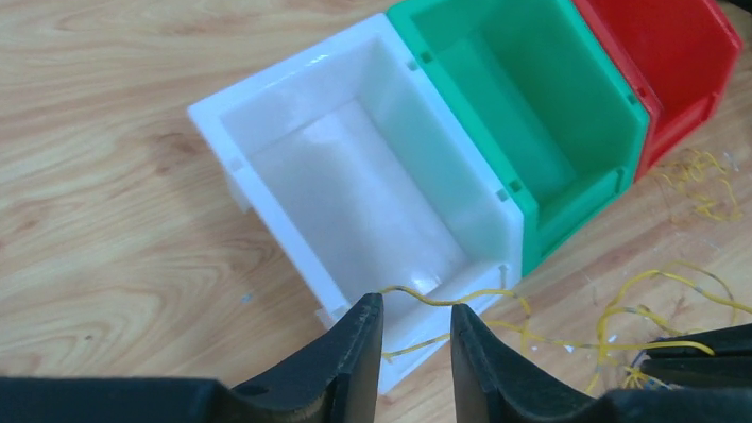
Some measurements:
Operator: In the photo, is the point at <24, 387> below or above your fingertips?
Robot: Below.
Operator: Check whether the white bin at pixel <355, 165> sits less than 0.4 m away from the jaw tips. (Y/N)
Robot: Y.
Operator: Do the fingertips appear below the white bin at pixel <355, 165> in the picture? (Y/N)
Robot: Y.
